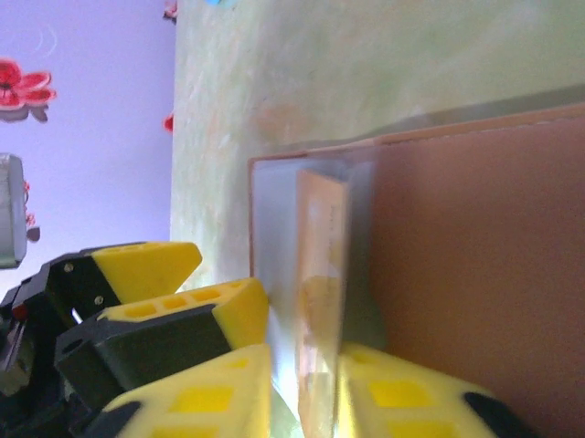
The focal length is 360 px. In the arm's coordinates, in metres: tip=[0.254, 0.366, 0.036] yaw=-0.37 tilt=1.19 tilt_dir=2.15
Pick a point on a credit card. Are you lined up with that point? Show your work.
Credit card: at (320, 237)
Going straight down, the gripper lands at: (324, 355)
Error right in the picture ≈ -0.008 m
Error up in the picture ≈ 0.032 m
Picture right, in the arm's axes = (cos(yaw), sin(yaw)) = (cos(-0.37), sin(-0.37)) = (0.932, -0.362)
Picture up, in the arm's axes = (-sin(yaw), cos(yaw)) = (0.362, 0.932)
Move = error right × picture right + error up × picture up = -0.008 × (0.932, -0.362) + 0.032 × (0.362, 0.932) = (0.004, 0.033) m
Goal = tip + move = (0.254, 0.366) + (0.004, 0.033) = (0.258, 0.399) m
Length of the move = √(0.004² + 0.033²) = 0.033 m
Lined up (within 0.02 m)? 0.033 ≥ 0.02, so no
